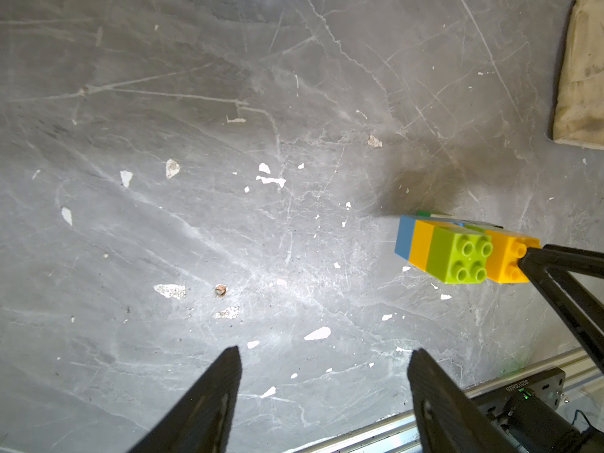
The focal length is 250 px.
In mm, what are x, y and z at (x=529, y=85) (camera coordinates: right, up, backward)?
(249, 144, -255)

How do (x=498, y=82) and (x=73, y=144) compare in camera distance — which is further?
(x=498, y=82)

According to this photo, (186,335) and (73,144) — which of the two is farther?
(186,335)

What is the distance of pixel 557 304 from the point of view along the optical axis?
15.1 centimetres

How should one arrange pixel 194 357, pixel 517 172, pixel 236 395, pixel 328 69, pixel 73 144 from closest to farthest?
1. pixel 236 395
2. pixel 73 144
3. pixel 328 69
4. pixel 194 357
5. pixel 517 172

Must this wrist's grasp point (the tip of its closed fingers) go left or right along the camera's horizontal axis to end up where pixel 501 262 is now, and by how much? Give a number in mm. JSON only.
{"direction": "right", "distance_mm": 135}

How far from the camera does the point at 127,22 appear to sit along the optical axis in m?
0.168

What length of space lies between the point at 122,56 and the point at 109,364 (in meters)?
0.211

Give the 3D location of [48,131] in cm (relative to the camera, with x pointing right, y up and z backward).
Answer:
(-15.9, 5.6, -17.1)

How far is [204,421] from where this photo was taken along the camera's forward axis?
72 millimetres

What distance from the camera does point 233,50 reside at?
185 millimetres

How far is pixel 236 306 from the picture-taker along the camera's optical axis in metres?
0.226

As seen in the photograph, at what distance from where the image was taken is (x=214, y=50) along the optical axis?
182 millimetres

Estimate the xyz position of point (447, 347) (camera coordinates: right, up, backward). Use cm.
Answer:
(18.2, -14.1, -30.4)

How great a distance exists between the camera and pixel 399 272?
26.2 centimetres

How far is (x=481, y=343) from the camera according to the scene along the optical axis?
320 mm

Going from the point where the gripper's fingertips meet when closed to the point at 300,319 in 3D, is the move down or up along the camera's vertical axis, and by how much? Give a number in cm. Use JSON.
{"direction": "down", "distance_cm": 3.5}

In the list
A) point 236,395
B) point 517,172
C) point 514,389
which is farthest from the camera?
point 514,389

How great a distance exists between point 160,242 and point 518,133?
1.219 ft

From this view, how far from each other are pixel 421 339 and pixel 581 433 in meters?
0.229

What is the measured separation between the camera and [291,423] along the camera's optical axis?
0.267m

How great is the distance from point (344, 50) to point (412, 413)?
1.258 ft

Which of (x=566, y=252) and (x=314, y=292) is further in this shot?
(x=314, y=292)

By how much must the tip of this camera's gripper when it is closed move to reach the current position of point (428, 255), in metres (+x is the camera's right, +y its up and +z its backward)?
(0.090, 0.028, -0.092)

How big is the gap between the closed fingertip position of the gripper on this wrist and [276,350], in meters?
0.164

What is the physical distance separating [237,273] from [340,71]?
18.0 cm

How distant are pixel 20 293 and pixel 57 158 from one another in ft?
0.296
